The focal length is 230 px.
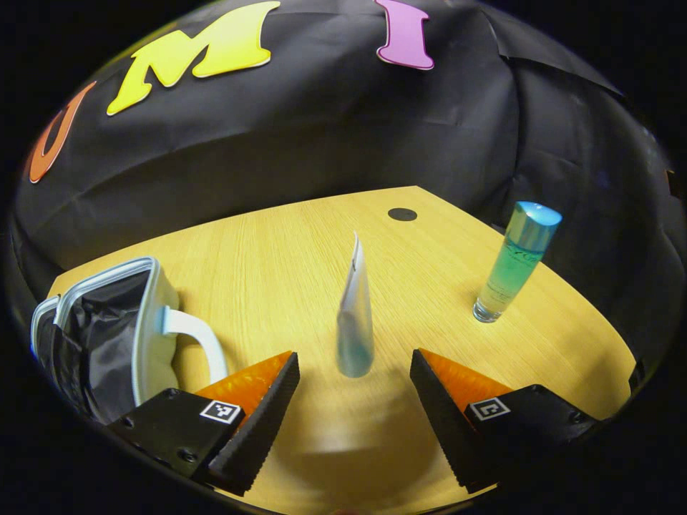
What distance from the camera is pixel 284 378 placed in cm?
10.8

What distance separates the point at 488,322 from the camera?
0.642ft

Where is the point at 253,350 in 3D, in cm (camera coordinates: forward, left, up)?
(18.4, 8.4, -9.6)

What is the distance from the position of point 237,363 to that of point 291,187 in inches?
14.75

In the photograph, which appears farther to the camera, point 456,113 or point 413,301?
point 456,113

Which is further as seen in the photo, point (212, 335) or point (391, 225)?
point (391, 225)

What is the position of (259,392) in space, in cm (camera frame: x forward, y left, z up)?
(8.9, 4.3, -7.4)

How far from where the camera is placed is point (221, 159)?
33.7 cm

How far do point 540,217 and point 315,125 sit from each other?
39.8 cm

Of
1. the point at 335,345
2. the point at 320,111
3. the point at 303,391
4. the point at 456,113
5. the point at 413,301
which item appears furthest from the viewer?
the point at 456,113

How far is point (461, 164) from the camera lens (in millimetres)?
473

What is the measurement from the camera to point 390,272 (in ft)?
0.884

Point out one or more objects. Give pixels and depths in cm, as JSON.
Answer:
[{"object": "light wooden table", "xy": [274, 272], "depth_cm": 27.4}]

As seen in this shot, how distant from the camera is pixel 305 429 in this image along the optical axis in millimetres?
123

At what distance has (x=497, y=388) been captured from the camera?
0.075 metres

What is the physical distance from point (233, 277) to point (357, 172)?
34.9 cm

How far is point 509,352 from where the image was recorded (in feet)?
0.538

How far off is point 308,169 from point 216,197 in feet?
0.628
